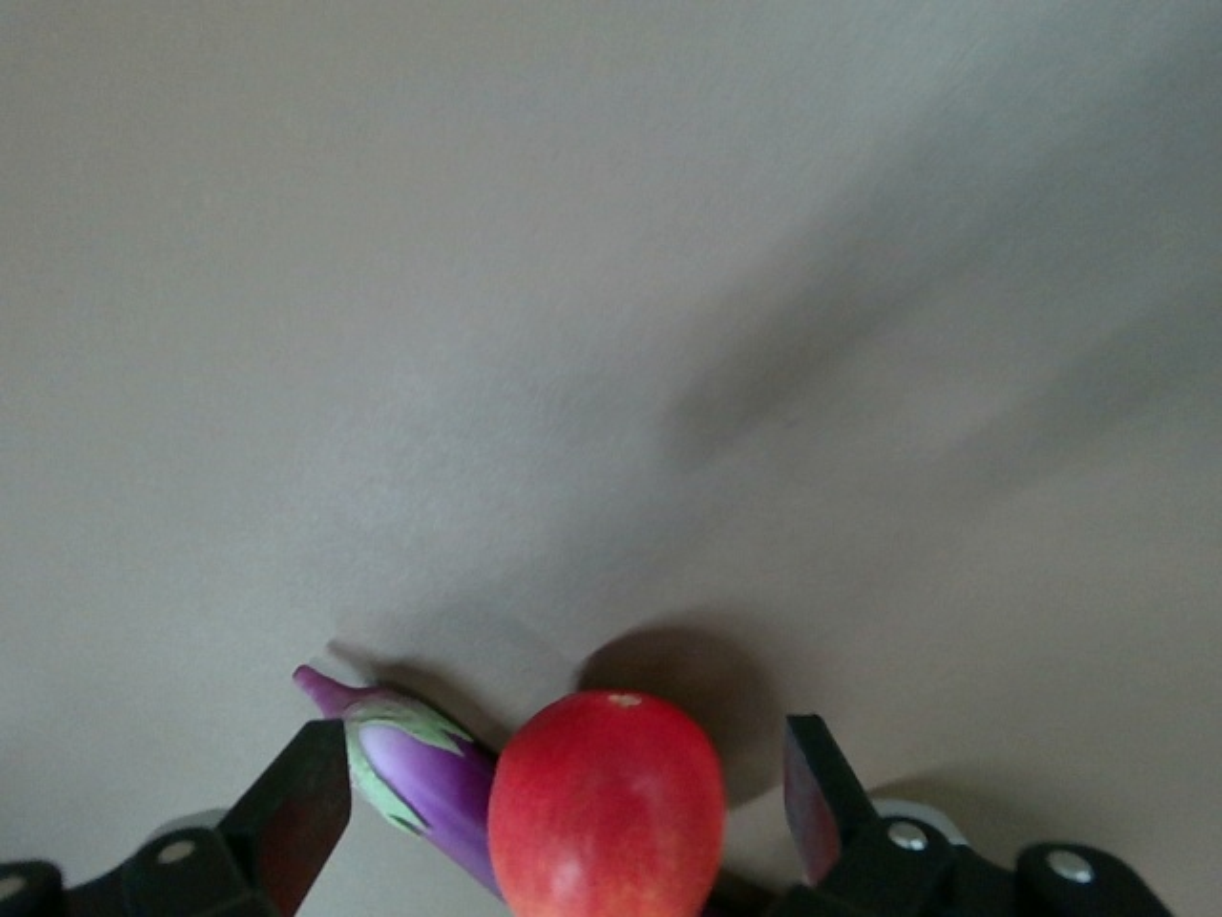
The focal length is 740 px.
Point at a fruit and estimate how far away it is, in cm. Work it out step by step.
Position in the image: (608, 797)
Opposite edges: (491, 804), (724, 804)
Span in the image = 724 - 491 = 233 px
Physical span ≈ 6.9 cm
Distance = focal length · physical span / span in the image = 740 · 6.9 / 233 = 21.9 cm
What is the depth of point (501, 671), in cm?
27.8
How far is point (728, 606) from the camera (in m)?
0.247
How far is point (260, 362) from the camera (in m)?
0.259
